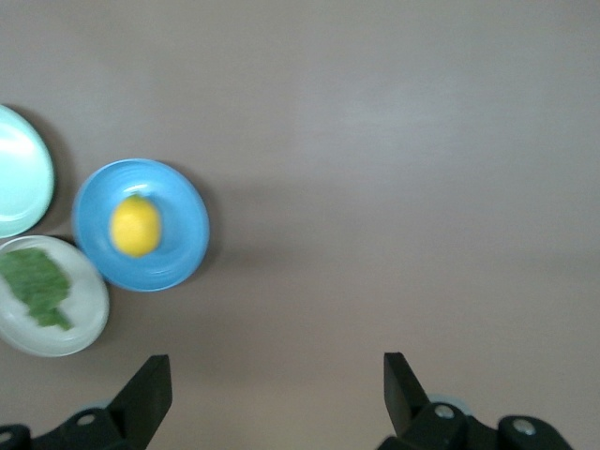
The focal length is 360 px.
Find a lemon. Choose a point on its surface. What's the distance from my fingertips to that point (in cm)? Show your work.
Where the fingertips would meet: pixel (278, 358), depth ≈ 16.4 cm
Lemon: pixel (136, 217), depth ≈ 49.7 cm
Forward = object depth − fingertip depth = 49.7 − 16.4 = 33.3 cm
Right of the fingertips ≈ -21.8 cm
Down from the fingertips ≈ -7.1 cm
Total distance = √(forward² + right² + down²) = √(33.3² + (-21.8)² + (-7.1)²) = 40.4 cm
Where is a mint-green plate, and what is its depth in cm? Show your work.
Location: (25, 163)
Edge pixels: (27, 121), (27, 230)
Size in the image = 230 − 121 = 109 px
Real size ≈ 16.0 cm
Distance from the camera = focal length × real size / size in the image = 360 × 16.0 / 109 = 52.8 cm
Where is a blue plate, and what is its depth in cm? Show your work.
Location: (157, 182)
Edge pixels: (98, 171), (187, 277)
Size in the image = √((187 − 98)² + (277 − 171)²) = 138 px
Real size ≈ 20.1 cm
Distance from the camera = focal length × real size / size in the image = 360 × 20.1 / 138 = 52.4 cm
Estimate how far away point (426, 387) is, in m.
0.581
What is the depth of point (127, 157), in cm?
53.8
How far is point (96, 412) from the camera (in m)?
0.107
